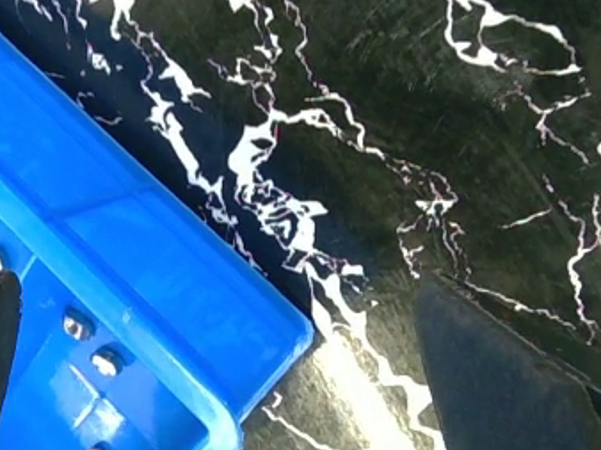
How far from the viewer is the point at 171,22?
0.258 meters

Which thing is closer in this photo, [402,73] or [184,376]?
[184,376]

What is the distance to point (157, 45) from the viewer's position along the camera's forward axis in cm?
26.1

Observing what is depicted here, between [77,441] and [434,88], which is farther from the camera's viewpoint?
[77,441]

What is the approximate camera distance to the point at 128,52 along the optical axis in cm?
26.6

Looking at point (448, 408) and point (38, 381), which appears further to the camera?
point (38, 381)

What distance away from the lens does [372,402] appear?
26.4cm

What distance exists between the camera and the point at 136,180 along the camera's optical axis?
0.259 m

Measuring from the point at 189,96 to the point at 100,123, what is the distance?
0.042 meters

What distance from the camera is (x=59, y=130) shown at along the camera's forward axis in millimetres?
249

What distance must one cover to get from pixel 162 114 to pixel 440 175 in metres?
0.107

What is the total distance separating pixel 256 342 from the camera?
0.234 meters

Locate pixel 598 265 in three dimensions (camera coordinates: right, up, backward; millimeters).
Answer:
(93, -13, -230)

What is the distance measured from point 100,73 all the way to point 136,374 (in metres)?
0.125

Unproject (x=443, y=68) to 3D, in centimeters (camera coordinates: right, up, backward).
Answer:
(4.6, 5.1, -23.2)

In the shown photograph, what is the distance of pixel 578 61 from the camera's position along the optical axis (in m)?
0.220

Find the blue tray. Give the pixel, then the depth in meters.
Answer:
[146,219], 0.243 meters

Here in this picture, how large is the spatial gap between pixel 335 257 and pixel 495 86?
0.262 feet
